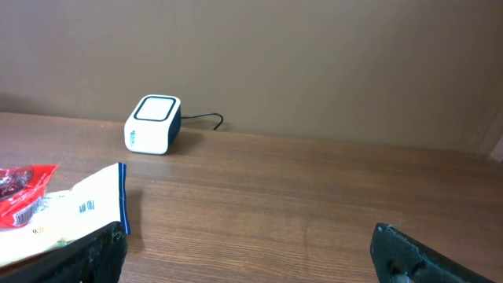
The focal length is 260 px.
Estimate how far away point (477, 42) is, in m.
0.510
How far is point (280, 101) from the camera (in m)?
0.601
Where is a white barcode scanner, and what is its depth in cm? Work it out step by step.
Pixel: (152, 126)
Opposite edges: (126, 121), (180, 127)
Apparent size = √((180 - 126)² + (127 - 121)²) = 54 px
True size ≈ 10.7 cm
Depth = focal length · true size / apparent size = 260 · 10.7 / 54 = 51.5 cm
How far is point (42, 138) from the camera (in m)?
0.542
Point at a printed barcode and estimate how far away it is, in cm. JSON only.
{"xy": [88, 205], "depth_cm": 30.4}
